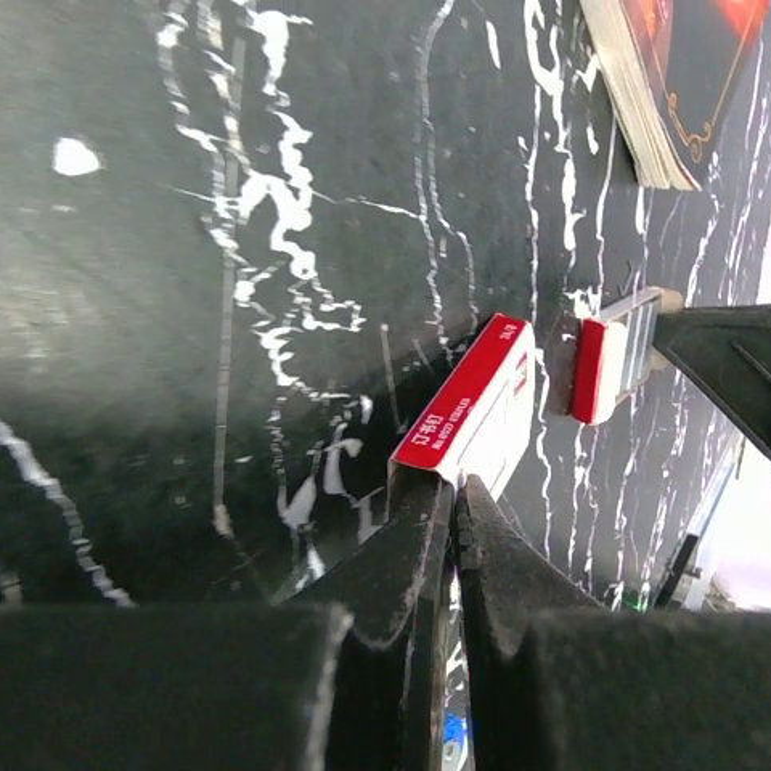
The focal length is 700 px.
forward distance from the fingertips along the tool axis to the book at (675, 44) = 14.4 cm
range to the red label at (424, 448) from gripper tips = 1.8 cm
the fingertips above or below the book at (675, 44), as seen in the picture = below
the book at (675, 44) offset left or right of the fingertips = right: 7.1 cm
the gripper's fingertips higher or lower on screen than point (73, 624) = higher
